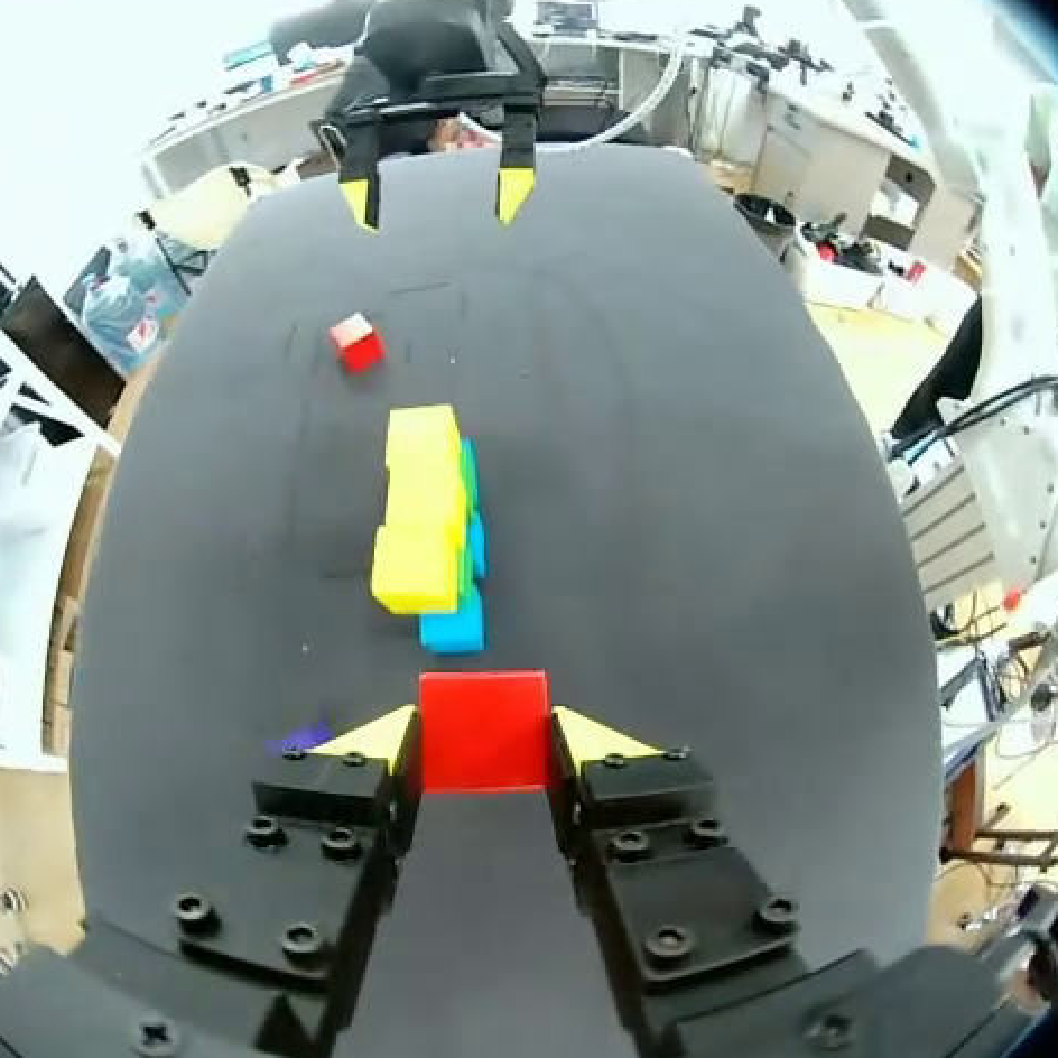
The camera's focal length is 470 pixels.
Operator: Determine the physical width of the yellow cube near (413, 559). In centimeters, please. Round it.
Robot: 3
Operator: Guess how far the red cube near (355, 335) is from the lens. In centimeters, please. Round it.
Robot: 33
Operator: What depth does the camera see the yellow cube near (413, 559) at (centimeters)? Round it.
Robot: 19
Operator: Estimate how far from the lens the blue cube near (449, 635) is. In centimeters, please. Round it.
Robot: 24
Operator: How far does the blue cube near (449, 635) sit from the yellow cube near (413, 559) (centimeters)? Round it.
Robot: 6
